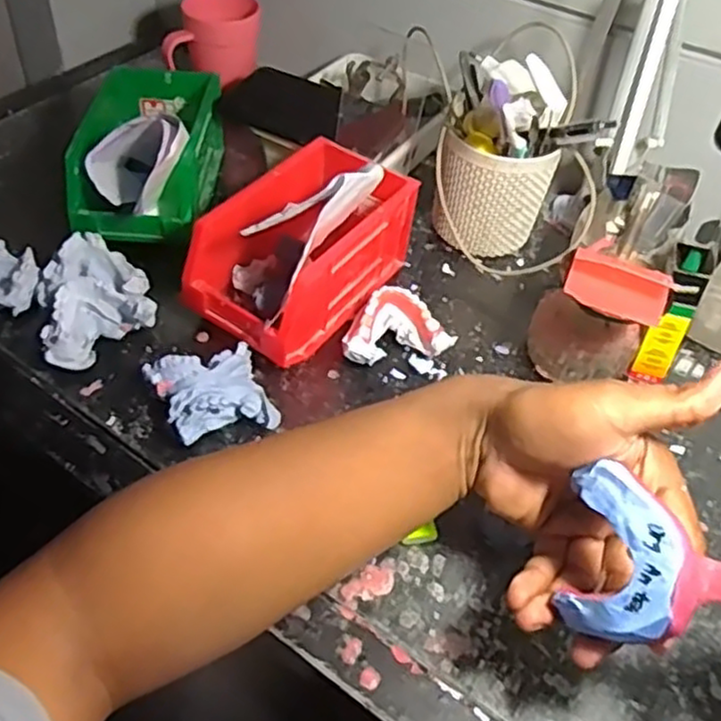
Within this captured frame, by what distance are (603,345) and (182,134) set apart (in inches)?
13.68

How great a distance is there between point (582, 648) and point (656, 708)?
0.093m

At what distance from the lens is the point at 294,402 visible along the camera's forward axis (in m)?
0.509

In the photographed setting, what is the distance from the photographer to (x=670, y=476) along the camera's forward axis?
1.192 feet

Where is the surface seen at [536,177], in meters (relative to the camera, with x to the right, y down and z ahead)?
(0.139, -0.147, 0.555)

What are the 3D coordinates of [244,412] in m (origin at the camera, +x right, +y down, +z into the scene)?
(-0.078, 0.032, 0.477)

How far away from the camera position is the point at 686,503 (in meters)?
0.358

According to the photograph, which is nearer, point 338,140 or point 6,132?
point 338,140

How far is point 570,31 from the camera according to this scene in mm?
600

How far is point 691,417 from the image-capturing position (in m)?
0.345

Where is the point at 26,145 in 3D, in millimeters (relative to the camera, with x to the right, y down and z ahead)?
(-329, -213, 669)

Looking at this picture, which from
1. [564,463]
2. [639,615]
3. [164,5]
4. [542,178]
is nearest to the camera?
[639,615]

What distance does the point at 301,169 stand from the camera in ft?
1.795

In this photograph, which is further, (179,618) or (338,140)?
(338,140)

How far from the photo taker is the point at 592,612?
34.0cm

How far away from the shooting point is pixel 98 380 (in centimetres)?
49.9

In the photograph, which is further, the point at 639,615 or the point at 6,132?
the point at 6,132

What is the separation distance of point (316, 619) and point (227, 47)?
0.553m

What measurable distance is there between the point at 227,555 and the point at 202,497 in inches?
1.19

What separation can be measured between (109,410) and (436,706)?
270mm

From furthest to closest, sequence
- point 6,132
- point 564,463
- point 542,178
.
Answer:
point 6,132, point 542,178, point 564,463

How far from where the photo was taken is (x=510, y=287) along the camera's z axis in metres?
0.601

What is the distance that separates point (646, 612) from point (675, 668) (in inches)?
5.01
